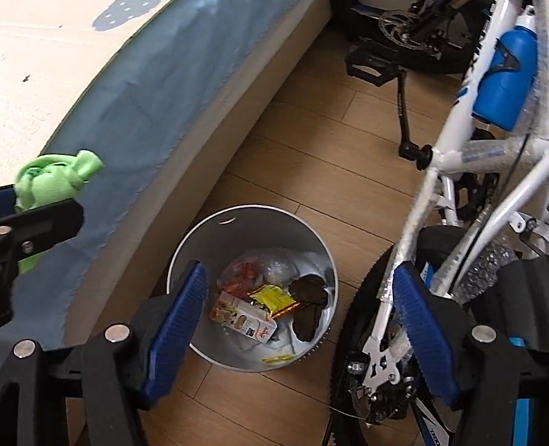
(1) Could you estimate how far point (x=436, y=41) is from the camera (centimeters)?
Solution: 63.7 centimeters
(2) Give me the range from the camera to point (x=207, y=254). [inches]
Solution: 21.0 inches
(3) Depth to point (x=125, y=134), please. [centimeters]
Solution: 35.8 centimeters
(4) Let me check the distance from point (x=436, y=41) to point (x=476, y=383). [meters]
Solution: 0.801 meters
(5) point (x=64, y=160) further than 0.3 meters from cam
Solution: no
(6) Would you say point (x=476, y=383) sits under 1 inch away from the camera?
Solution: no
